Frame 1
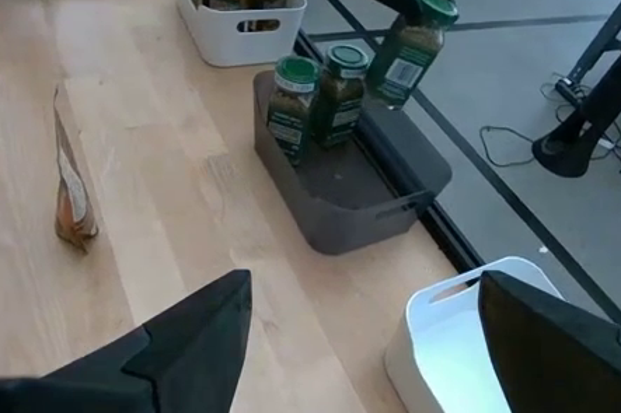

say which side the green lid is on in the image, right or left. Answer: right
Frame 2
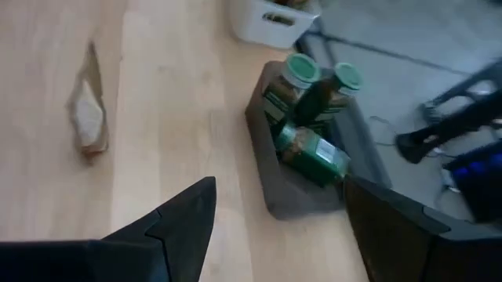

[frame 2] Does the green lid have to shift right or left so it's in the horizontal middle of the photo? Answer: left
